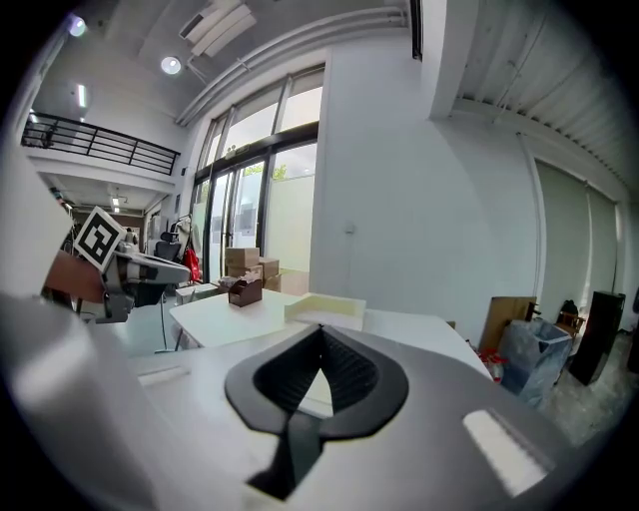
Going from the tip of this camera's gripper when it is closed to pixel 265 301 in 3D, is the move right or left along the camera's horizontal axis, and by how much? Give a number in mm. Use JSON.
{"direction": "left", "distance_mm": 292}

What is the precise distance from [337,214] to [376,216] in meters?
0.347

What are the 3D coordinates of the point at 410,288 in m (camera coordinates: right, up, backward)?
(0.736, -0.315, -1.100)

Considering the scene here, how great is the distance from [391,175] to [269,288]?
1.639 m

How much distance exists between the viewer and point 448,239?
98.5cm

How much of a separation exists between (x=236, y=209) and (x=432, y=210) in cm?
272.9

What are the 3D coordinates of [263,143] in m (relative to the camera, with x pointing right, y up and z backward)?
(-0.916, 1.710, -2.007)

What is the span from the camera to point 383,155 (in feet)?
3.847

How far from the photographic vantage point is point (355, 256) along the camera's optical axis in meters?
1.279

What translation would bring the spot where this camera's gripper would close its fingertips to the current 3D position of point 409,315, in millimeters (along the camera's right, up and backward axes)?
(441, -266, -528)

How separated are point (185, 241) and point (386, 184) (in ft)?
10.857

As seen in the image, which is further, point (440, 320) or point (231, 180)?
point (231, 180)

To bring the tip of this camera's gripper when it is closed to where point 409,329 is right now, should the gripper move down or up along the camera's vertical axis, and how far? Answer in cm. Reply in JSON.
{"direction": "down", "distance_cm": 26.3}

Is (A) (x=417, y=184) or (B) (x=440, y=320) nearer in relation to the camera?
(B) (x=440, y=320)

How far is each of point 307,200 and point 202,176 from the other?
2.997 meters

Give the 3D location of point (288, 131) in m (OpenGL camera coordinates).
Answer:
(-0.476, 1.742, -1.827)

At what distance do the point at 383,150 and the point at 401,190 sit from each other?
42.9cm

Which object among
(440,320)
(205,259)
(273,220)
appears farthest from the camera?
(205,259)

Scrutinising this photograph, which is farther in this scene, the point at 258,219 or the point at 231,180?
the point at 231,180

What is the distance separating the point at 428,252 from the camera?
1050 mm

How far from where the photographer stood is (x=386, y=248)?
46.51 inches

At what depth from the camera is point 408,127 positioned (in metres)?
1.065

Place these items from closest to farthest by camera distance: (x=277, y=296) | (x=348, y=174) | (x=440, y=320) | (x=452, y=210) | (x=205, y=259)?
(x=440, y=320), (x=277, y=296), (x=452, y=210), (x=348, y=174), (x=205, y=259)

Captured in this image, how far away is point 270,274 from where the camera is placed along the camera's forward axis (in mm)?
1566

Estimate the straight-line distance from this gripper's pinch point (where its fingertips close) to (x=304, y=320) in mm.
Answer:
526

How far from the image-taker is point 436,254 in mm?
1024

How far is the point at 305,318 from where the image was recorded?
589 millimetres
